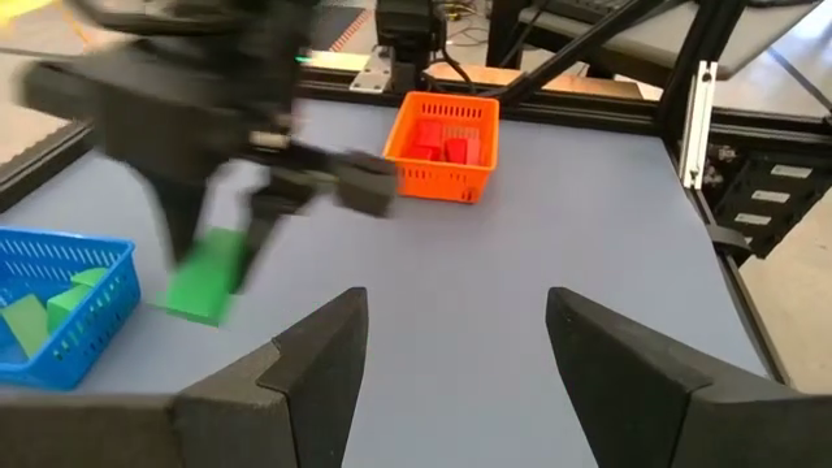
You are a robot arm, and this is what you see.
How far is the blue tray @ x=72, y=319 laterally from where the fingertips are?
Left 24.4 centimetres.
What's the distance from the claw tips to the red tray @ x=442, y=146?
Approximately 42.8 centimetres.
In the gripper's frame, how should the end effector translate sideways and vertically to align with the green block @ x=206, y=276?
Left 13.1 centimetres, down 4.5 centimetres.
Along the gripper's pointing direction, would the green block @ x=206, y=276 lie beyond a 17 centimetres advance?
No.
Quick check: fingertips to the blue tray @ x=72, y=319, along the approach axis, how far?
Approximately 14.7 centimetres.
